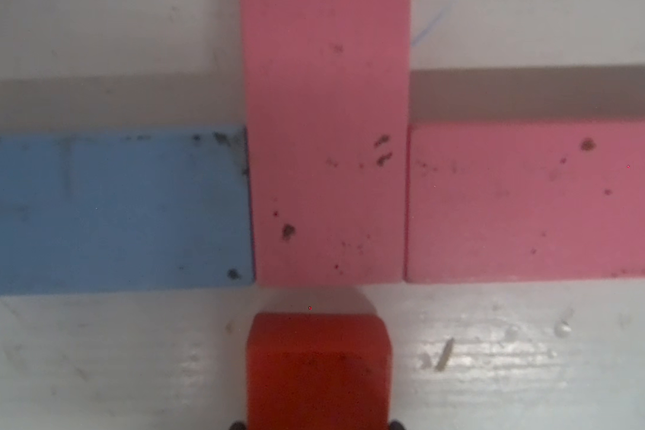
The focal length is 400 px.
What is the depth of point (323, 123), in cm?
6.8
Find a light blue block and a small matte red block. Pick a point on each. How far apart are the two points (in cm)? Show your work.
Light blue block: pixel (117, 211), depth ≈ 7.1 cm
Small matte red block: pixel (318, 362), depth ≈ 7.8 cm
Gap in the image plane ≈ 4.5 cm
Depth gap = 7.8 − 7.1 = 0.7 cm
Straight-line distance = √(gap in the image plane² + depth gap²) = √(4.5² + 0.7²) = 4.6 cm
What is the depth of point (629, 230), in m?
0.073
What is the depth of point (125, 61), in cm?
7.8
